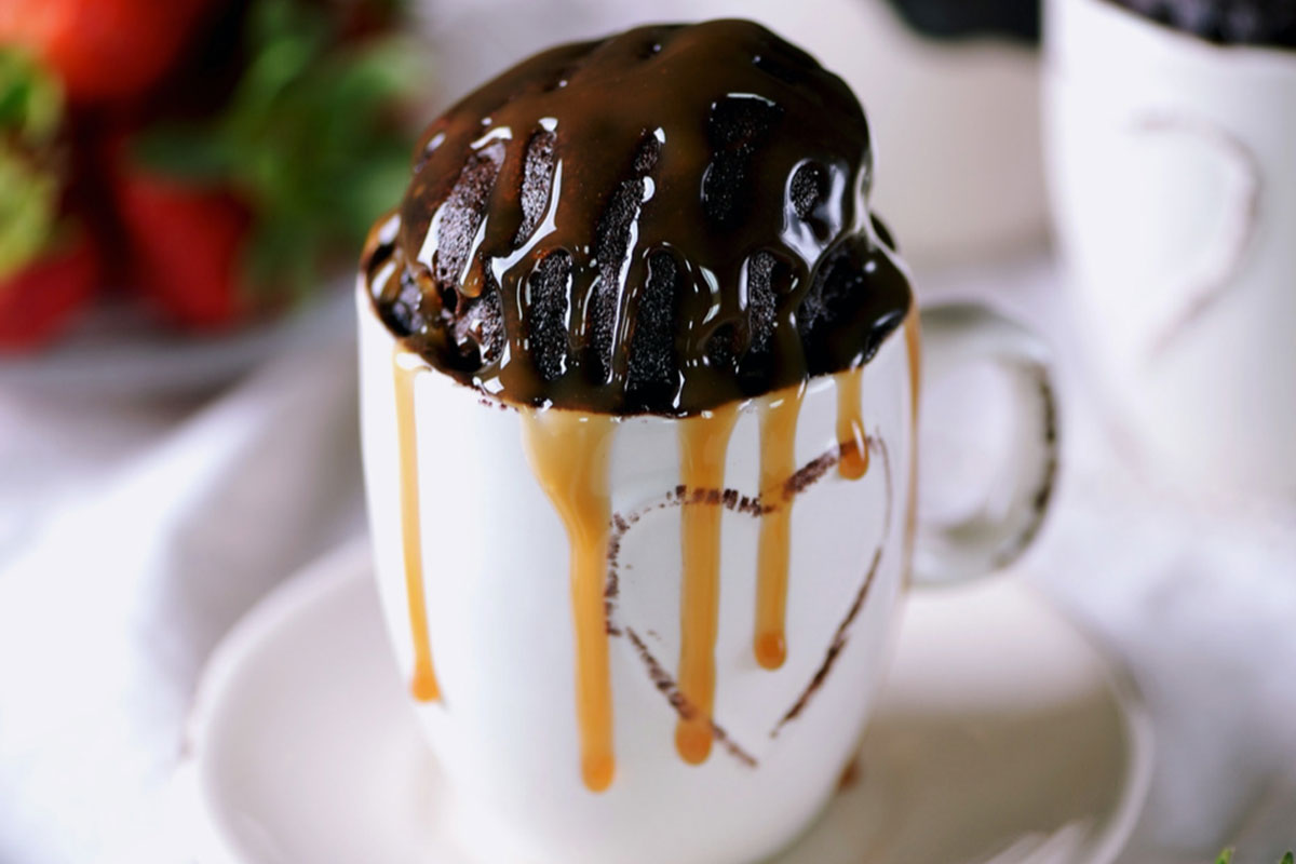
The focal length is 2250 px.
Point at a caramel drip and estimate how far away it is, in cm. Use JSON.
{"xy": [588, 537], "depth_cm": 29.3}
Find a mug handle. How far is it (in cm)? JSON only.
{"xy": [1026, 450], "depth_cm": 34.4}
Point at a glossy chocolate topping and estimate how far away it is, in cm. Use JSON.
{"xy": [643, 227], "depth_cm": 28.7}
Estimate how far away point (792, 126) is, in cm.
29.4
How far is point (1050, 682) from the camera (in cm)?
35.2
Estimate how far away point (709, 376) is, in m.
0.286
